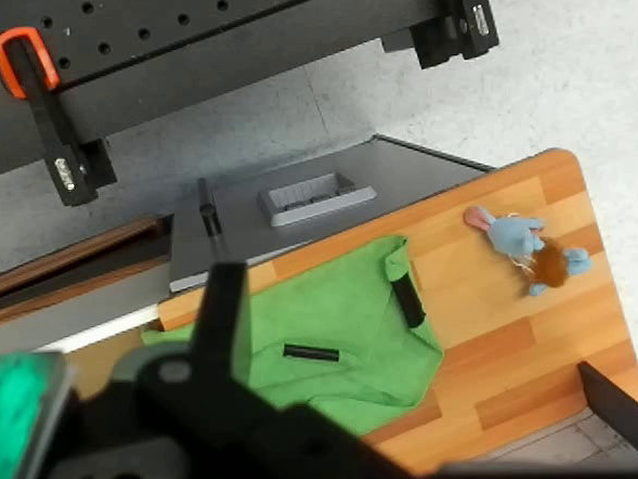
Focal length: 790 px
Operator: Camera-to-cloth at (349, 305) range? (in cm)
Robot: 68.7
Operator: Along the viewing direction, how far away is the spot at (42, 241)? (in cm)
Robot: 123.5
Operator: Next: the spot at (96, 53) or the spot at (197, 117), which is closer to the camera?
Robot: spot at (96, 53)
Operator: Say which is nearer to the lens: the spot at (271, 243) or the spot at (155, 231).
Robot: spot at (271, 243)
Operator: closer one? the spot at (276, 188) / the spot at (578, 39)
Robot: spot at (276, 188)
